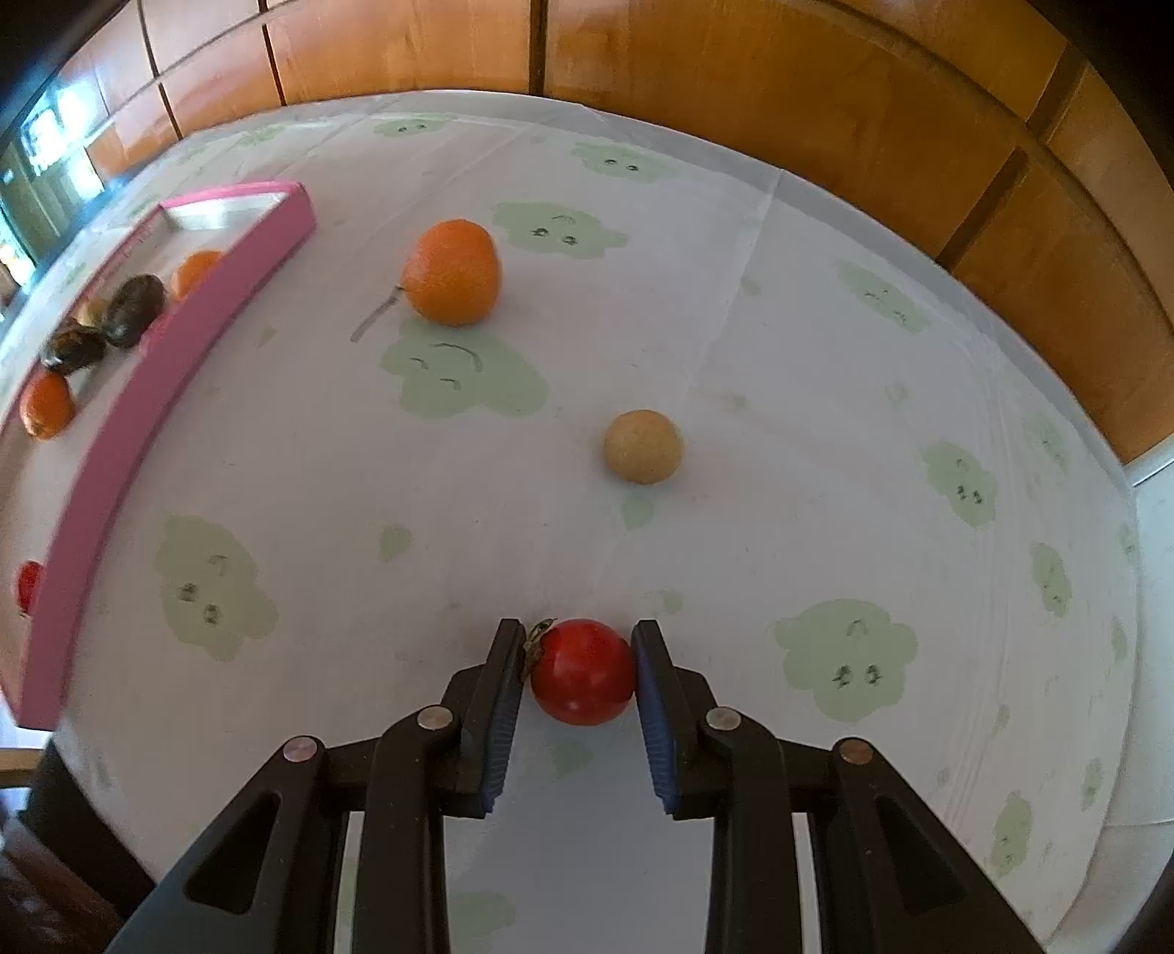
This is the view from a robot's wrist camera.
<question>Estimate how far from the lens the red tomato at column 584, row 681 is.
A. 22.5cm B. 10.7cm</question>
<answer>B</answer>
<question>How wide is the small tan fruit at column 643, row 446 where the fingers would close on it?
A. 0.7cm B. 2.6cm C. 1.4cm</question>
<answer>B</answer>
